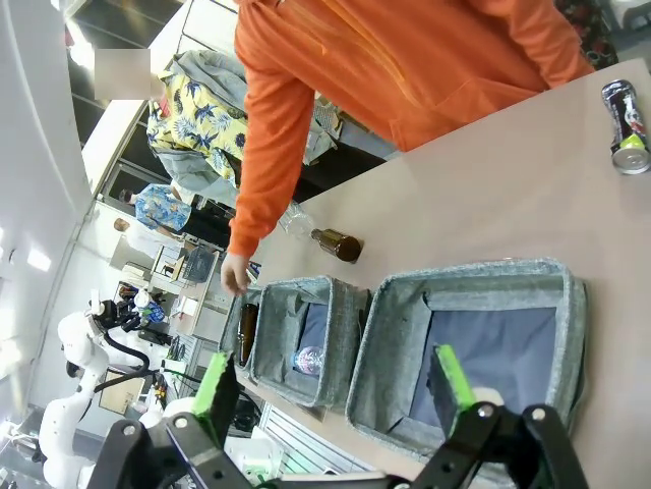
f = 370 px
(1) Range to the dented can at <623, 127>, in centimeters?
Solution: Roughly 29.6 centimeters.
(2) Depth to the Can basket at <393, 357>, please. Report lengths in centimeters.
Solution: Roughly 52.0 centimeters.
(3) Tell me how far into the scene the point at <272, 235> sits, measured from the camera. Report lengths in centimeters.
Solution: Roughly 129.9 centimeters.
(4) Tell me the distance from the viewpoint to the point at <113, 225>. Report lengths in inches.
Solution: Roughly 195.3 inches.
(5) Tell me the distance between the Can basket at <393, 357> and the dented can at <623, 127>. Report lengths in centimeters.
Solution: Roughly 43.7 centimeters.
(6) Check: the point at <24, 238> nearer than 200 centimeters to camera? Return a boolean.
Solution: False
